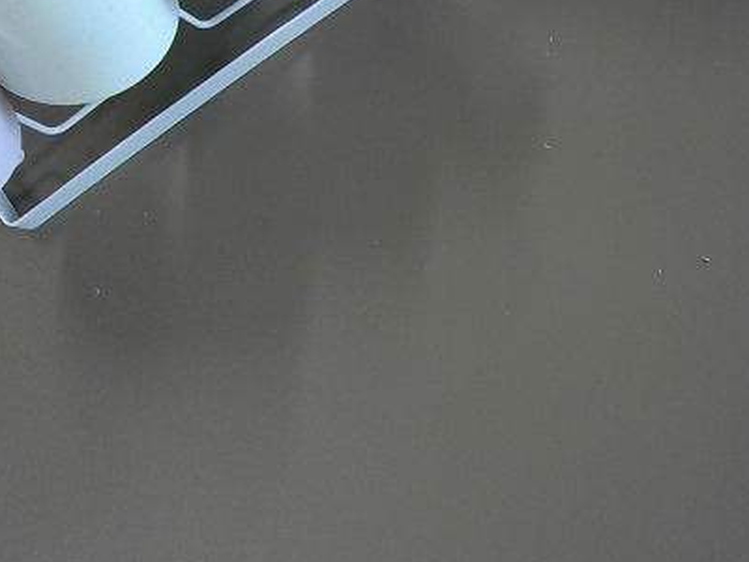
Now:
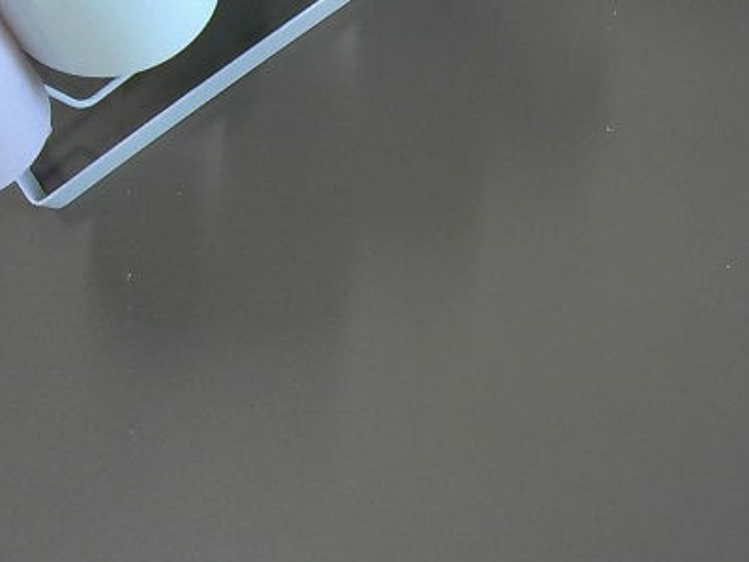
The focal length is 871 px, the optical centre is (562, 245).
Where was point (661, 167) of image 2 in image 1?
[597, 181]
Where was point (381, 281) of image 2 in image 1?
[335, 292]
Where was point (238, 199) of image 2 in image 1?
[201, 217]
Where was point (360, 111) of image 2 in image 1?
[315, 133]
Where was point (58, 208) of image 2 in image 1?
[31, 229]
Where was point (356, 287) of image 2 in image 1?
[313, 298]
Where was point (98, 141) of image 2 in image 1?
[68, 165]
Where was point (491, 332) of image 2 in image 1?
[440, 338]
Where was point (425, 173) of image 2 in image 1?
[377, 190]
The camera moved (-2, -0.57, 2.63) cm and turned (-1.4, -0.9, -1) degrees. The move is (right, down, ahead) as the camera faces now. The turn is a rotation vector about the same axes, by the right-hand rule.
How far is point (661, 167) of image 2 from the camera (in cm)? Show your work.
Match in image 1: (597, 181)
Lens distortion: small
Without the rotation = (597, 181) rotated by (1.4, 0.9, 1) degrees = (612, 160)
Parallax in x = 612 - 661 = -49 px
Pixels from centre = 612 - 562 = 50 px
Depth = (focal length * move right - pixels from centre * move ahead) / parallax = (871 * (-2) - 50 * 2.63) / (-49) = (-1742 - 131.5) / (-49) = -1873.5 / (-49) = 38.2 cm
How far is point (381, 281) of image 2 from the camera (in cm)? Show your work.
Match in image 1: (335, 292)
Lens distortion: small
Without the rotation = (335, 292) rotated by (1.4, 0.9, 1) degrees = (349, 267)
Parallax in x = 349 - 381 = -32 px
Pixels from centre = 349 - 562 = -213 px
Depth = (focal length * move right - pixels from centre * move ahead) / parallax = (871 * (-2) - (-213) * 2.63) / (-32) = (-1742 - (-560.19)) / (-32) = -1181.81 / (-32) = 36.9 cm
